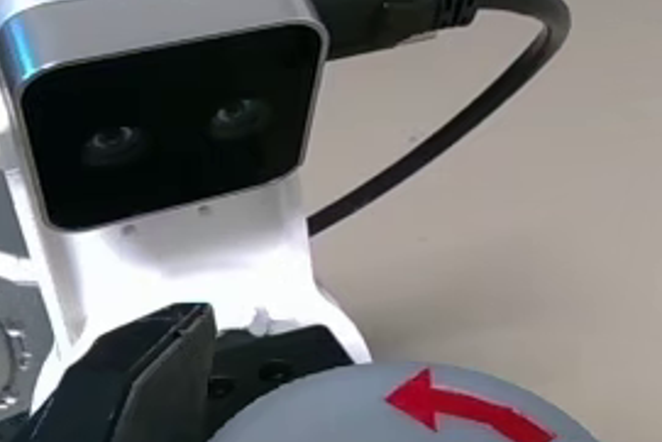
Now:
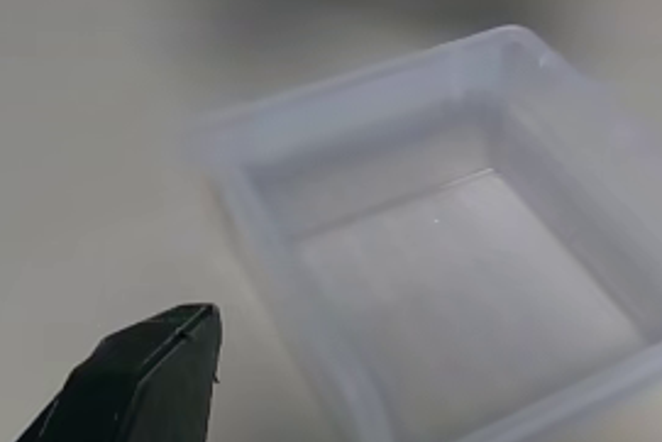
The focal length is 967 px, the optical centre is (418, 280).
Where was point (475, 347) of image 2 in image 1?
out of view
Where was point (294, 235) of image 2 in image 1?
out of view
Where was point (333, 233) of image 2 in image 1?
out of view
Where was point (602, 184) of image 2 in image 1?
out of view
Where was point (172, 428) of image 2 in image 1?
on the gripper
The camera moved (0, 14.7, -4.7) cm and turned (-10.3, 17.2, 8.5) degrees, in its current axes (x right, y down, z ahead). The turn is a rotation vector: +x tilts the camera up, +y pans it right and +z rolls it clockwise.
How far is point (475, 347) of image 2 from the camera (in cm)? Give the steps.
In image 1: out of view, so can't triangulate
Depth ≈ 23.8 cm
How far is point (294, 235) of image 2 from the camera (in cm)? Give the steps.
In image 1: out of view, so can't triangulate
Depth ≈ 26.9 cm
